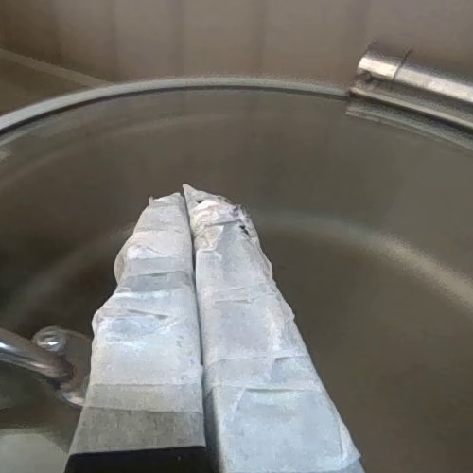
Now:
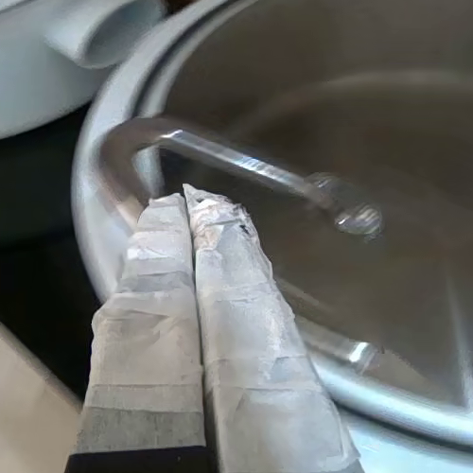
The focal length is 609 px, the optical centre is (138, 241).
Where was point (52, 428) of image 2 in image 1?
out of view
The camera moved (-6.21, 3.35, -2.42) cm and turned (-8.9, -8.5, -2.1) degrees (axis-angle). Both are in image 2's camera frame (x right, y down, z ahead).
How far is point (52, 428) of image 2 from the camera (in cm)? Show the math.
Same point in image 1: out of view, so can't triangulate
Estimated depth ≈ 31.2 cm
